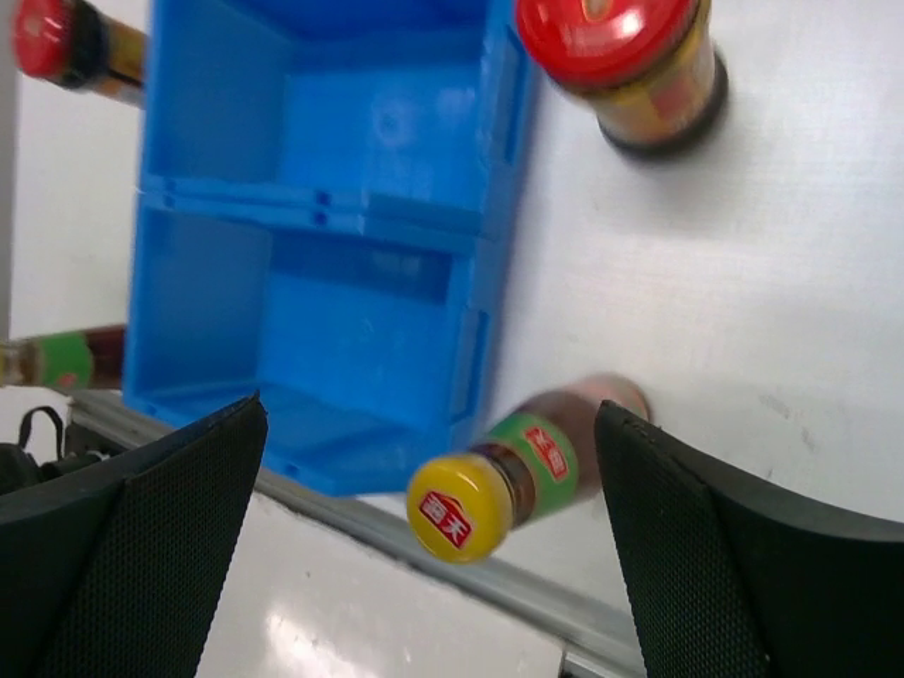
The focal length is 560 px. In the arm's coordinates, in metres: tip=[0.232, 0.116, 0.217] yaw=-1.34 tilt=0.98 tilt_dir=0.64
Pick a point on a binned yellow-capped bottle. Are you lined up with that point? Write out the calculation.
Binned yellow-capped bottle: at (531, 466)
Going straight down, the gripper lands at: (621, 369)
Offset right in the image ≈ 0.010 m, ignoring height (the point only appears left of the landing spot because of the viewpoint)
Offset up in the image ≈ -0.025 m
Image right, in the arm's axes = (cos(yaw), sin(yaw)) = (cos(-1.34), sin(-1.34)) = (0.229, -0.973)
Image up, in the arm's axes = (-sin(yaw), cos(yaw)) = (0.973, 0.229)
Move = offset right * image right + offset up * image up = 0.010 * (0.229, -0.973) + (-0.025) * (0.973, 0.229) = (-0.022, -0.015) m
Goal = tip + move = (0.232, 0.116) + (-0.022, -0.015) = (0.210, 0.101) m
Distance to move = sqrt((-0.022)^2 + (-0.015)^2) = 0.027 m
Lined up (within 0.02 m)? 0.027 >= 0.02, so no
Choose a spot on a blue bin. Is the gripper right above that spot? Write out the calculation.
Blue bin: at (334, 147)
Going straight down, the gripper lands at: (621, 369)
Offset right in the image ≈ -0.219 m
Offset up in the image ≈ 0.165 m
Image right, in the arm's axes = (cos(yaw), sin(yaw)) = (cos(-1.34), sin(-1.34)) = (0.229, -0.973)
Image up, in the arm's axes = (-sin(yaw), cos(yaw)) = (0.973, 0.229)
Move = offset right * image right + offset up * image up = -0.219 * (0.229, -0.973) + 0.165 * (0.973, 0.229) = (0.110, 0.251) m
Goal = tip + move = (0.232, 0.116) + (0.110, 0.251) = (0.342, 0.367) m
Distance to move = sqrt(0.110^2 + 0.251^2) = 0.274 m
Lined up (within 0.02 m)? 0.274 >= 0.02, so no
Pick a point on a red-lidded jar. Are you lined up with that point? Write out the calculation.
Red-lidded jar: at (639, 60)
Going straight down, the gripper lands at: (621, 369)
Offset right in the image ≈ 0.039 m
Offset up in the image ≈ 0.116 m
Image right, in the arm's axes = (cos(yaw), sin(yaw)) = (cos(-1.34), sin(-1.34)) = (0.229, -0.973)
Image up, in the arm's axes = (-sin(yaw), cos(yaw)) = (0.973, 0.229)
Move = offset right * image right + offset up * image up = 0.039 * (0.229, -0.973) + 0.116 * (0.973, 0.229) = (0.122, -0.011) m
Goal = tip + move = (0.232, 0.116) + (0.122, -0.011) = (0.354, 0.105) m
Distance to move = sqrt(0.122^2 + (-0.011)^2) = 0.122 m
Lined up (within 0.02 m)? 0.122 >= 0.02, so no
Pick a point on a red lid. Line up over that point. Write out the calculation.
Red lid: at (585, 41)
Going straight down, the gripper lands at: (621, 369)
Offset right in the image ≈ 0.020 m, ignoring height (the point only appears left of the landing spot because of the viewpoint)
Offset up in the image ≈ 0.125 m
Image right, in the arm's axes = (cos(yaw), sin(yaw)) = (cos(-1.34), sin(-1.34)) = (0.229, -0.973)
Image up, in the arm's axes = (-sin(yaw), cos(yaw)) = (0.973, 0.229)
Move = offset right * image right + offset up * image up = 0.020 * (0.229, -0.973) + 0.125 * (0.973, 0.229) = (0.126, 0.009) m
Goal = tip + move = (0.232, 0.116) + (0.126, 0.009) = (0.358, 0.125) m
Distance to move = sqrt(0.126^2 + 0.009^2) = 0.126 m
Lined up already (within 0.02 m)? 0.126 >= 0.02, so no
